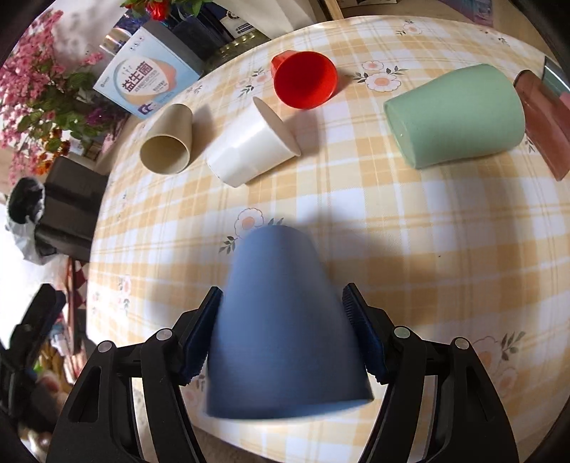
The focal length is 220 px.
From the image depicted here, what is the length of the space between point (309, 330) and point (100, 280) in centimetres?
47.8

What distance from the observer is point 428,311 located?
0.117 metres

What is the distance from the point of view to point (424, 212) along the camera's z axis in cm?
13.4

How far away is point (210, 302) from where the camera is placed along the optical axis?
3.87 inches

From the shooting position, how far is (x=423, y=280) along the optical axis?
0.407 feet

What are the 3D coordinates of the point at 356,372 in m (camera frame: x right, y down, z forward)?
(0.029, 0.052, 0.070)

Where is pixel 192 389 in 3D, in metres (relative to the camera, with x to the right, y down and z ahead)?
(-0.095, 0.164, 0.180)

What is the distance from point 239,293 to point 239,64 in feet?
1.333

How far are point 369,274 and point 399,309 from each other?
32mm

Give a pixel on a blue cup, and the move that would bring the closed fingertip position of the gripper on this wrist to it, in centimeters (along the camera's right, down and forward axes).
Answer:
(281, 321), offset (-0.1, -0.5, -5.0)

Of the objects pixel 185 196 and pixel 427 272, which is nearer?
pixel 427 272

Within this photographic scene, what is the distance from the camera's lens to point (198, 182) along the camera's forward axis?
9.80 inches

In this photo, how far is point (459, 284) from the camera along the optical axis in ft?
0.363

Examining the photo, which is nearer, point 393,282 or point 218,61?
point 393,282

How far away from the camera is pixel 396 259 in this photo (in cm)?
13.6

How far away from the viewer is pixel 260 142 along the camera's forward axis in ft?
0.506

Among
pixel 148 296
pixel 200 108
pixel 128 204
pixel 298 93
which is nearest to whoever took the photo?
pixel 298 93

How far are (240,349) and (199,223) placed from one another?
0.182m
